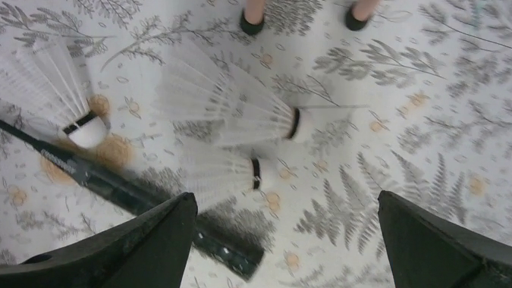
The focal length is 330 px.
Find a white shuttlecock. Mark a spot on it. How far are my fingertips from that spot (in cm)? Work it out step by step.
Where the fingertips would meet: at (286, 200), depth ≈ 14.9 cm
White shuttlecock: at (31, 78), depth ≈ 21.8 cm
Ahead = object depth − fingertip depth = 21.8 − 14.9 = 6.9 cm
Right of the fingertips ≈ -17.2 cm
Down from the fingertips ≈ -7.3 cm
Total distance = √(ahead² + right² + down²) = √(6.9² + (-17.2)² + (-7.3)²) = 19.9 cm
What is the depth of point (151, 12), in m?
0.261
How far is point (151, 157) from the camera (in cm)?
27.8
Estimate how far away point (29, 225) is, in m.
0.282
